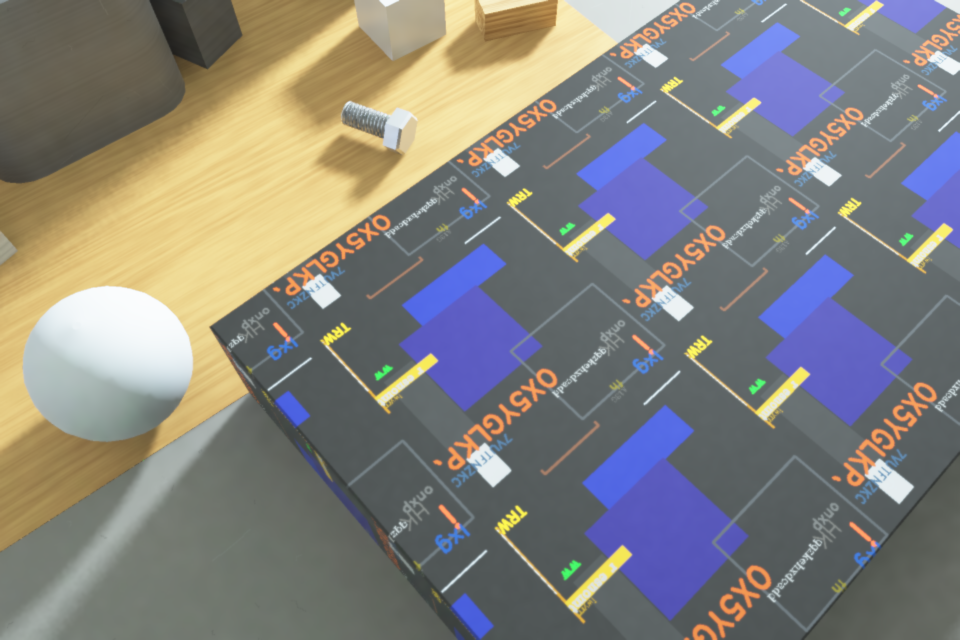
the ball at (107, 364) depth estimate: 272 millimetres.
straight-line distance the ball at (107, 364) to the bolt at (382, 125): 170 millimetres.
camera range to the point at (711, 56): 340 millimetres.
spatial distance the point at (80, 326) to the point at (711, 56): 269 millimetres.
